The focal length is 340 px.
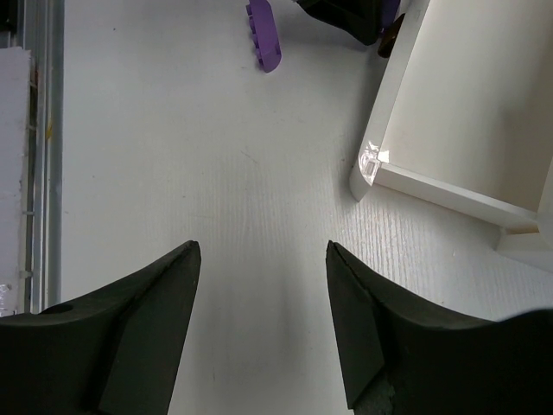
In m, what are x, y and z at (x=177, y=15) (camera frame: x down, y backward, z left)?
(-0.212, -0.361, 0.107)

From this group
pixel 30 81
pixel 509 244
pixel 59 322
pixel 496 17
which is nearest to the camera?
pixel 59 322

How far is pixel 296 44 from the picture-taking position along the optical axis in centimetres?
34.0

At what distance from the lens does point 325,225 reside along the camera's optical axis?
0.315m

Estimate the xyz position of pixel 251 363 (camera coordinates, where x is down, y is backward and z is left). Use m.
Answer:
(0.138, -0.307, 0.024)

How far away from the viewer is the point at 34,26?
38.1 cm

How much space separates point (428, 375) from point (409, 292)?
0.117 feet

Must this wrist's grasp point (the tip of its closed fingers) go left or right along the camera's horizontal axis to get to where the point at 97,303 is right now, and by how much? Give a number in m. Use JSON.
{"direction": "left", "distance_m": 0.037}

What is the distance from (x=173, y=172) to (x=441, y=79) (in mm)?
274

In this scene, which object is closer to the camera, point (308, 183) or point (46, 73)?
point (308, 183)

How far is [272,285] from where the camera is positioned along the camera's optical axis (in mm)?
314

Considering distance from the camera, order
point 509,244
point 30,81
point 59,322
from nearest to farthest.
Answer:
point 59,322
point 509,244
point 30,81

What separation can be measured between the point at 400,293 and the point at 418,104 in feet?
0.911

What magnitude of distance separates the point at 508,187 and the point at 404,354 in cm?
29.9

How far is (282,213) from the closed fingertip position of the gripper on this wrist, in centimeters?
17.2

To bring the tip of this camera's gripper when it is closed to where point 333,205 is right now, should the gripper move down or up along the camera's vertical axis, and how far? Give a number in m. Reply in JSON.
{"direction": "up", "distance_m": 0.023}

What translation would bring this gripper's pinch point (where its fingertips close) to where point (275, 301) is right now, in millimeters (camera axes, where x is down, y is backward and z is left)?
(65, -162, -5)

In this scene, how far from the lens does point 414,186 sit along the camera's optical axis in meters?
0.263

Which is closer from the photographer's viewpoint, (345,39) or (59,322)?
(59,322)

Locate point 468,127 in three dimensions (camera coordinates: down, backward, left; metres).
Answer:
(-0.078, -0.309, -0.177)

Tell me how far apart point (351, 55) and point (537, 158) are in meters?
0.193

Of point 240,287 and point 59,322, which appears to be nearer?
point 59,322

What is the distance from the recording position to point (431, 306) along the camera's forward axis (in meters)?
0.082

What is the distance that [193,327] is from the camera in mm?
317

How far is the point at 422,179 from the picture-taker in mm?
239

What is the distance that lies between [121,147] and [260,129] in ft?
0.482

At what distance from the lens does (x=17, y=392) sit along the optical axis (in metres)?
0.050
